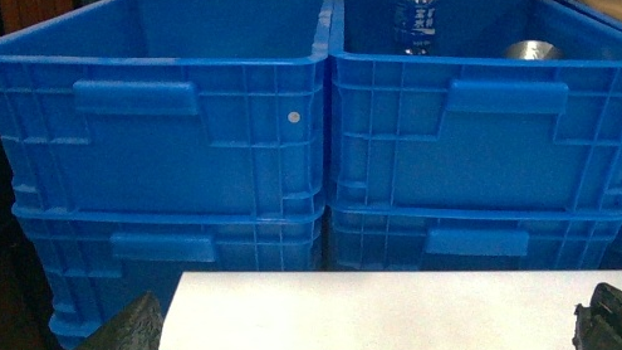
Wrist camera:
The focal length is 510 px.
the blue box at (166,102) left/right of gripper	left
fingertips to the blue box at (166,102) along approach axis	0.324m
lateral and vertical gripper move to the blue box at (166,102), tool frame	0.140m left; 0.075m down
